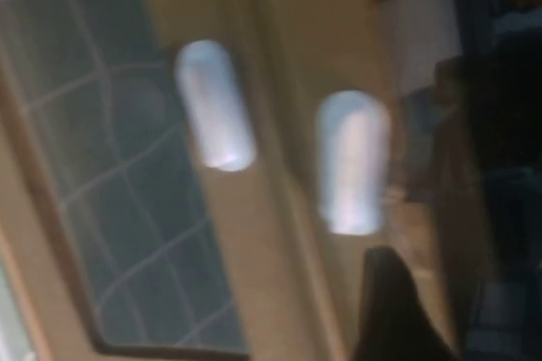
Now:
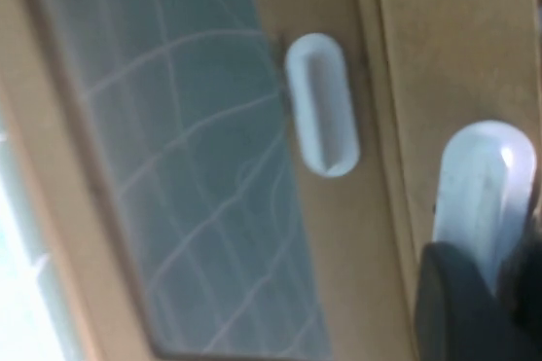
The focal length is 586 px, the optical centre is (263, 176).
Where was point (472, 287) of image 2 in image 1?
on the gripper
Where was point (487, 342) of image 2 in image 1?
on the gripper
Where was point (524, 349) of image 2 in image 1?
on the gripper
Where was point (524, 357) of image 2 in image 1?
on the gripper
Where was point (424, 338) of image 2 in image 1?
on the gripper
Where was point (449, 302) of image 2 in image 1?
on the gripper
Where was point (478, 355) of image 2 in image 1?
on the gripper
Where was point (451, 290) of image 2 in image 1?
on the gripper
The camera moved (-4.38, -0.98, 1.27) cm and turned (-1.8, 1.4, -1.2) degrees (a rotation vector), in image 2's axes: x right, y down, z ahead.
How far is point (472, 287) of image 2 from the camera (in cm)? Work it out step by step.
In image 1: it moves with the camera, so can't triangulate
Depth ≈ 9.5 cm
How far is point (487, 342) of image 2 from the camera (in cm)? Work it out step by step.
In image 1: it moves with the camera, so can't triangulate
Depth ≈ 7.8 cm
